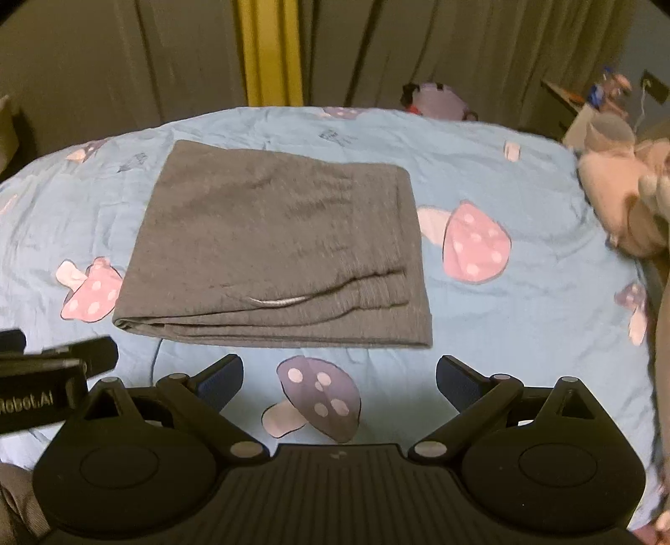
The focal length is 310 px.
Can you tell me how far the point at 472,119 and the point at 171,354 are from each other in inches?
48.21

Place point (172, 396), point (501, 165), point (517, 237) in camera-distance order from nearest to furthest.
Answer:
point (172, 396)
point (517, 237)
point (501, 165)

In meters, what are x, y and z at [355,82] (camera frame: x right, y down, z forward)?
(0.072, -0.799, 1.075)

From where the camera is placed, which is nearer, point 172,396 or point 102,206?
point 172,396

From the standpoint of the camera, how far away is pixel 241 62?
36.27 inches

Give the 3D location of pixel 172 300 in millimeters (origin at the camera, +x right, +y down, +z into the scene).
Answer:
(-159, 19, 270)

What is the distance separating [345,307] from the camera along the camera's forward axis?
0.291m

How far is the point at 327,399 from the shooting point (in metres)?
0.277

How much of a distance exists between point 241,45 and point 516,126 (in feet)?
4.008

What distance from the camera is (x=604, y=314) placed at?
1.083 ft

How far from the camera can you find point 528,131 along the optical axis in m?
1.117

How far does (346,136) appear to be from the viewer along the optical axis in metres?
0.501

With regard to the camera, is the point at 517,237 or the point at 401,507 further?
the point at 517,237

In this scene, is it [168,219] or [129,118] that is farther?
[129,118]

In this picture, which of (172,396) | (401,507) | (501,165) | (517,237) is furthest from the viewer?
(501,165)

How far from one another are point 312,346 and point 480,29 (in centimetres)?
127.7

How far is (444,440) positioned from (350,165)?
0.328 m

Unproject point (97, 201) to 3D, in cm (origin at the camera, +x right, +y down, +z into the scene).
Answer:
(-40.7, -13.5, 40.1)

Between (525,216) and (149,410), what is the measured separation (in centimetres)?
49.9

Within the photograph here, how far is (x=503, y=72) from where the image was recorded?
0.941m

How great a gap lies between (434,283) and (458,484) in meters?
0.324

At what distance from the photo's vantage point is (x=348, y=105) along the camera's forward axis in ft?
3.833

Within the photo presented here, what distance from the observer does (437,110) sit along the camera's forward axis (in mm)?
1008
